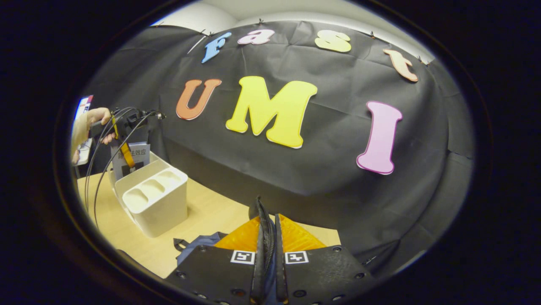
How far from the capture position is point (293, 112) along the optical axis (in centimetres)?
48.7

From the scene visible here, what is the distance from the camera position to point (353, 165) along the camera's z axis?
1.389 ft

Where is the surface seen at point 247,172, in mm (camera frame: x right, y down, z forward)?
(-85, 31, 565)

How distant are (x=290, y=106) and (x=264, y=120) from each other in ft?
0.405

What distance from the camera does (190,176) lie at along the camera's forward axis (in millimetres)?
719

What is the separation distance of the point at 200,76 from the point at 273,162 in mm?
759

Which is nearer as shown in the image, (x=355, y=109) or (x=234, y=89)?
(x=355, y=109)

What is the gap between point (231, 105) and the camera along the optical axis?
1.884 feet

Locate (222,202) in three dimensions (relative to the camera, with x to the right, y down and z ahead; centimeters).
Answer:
(-21.0, 19.2, 60.2)

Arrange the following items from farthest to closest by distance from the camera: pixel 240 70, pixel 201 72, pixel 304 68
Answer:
pixel 201 72 > pixel 240 70 > pixel 304 68

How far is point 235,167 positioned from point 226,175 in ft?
0.232

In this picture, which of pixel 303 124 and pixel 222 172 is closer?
pixel 303 124

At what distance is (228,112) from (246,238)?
61.9cm

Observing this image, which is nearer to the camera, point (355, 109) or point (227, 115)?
point (355, 109)

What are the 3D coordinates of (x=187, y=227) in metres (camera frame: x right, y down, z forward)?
(-0.277, 0.240, 0.368)

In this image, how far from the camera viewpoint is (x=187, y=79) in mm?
638

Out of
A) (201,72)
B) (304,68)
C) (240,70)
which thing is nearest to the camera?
(304,68)

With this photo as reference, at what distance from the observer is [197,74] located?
0.618 m

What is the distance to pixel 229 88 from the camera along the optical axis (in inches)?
22.45

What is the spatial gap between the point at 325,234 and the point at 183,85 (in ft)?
4.213

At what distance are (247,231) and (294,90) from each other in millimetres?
557

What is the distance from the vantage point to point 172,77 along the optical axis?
667 millimetres

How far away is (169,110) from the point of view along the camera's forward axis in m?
0.699
